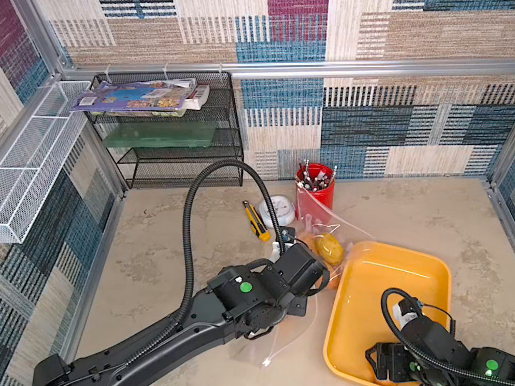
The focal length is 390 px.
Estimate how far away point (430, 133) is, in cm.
115.0
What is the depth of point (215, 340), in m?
0.474
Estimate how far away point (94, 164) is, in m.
1.134
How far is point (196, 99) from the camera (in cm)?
84.6
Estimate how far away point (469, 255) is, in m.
1.055
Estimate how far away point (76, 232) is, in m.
1.034
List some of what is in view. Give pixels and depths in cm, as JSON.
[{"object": "yellow lemon-like potato", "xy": [329, 248], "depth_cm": 95.6}, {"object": "orange potato", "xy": [306, 236], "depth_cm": 98.4}, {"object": "green tray in rack", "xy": [163, 134], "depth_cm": 99.9}, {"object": "black wire shelf rack", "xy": [170, 129], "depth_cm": 105.3}, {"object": "red ribbed pen cup", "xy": [315, 182], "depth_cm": 101.5}, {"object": "white round clock", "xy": [283, 210], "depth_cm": 111.9}]
